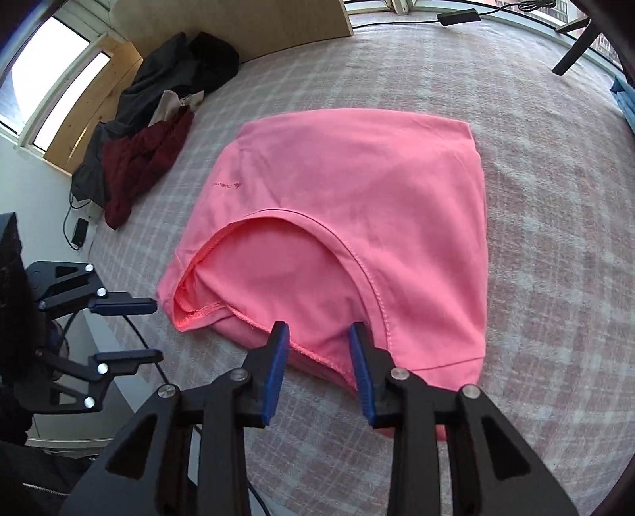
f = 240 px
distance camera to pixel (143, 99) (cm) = 34.3
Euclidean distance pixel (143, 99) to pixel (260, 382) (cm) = 61.4
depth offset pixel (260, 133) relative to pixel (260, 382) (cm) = 13.7
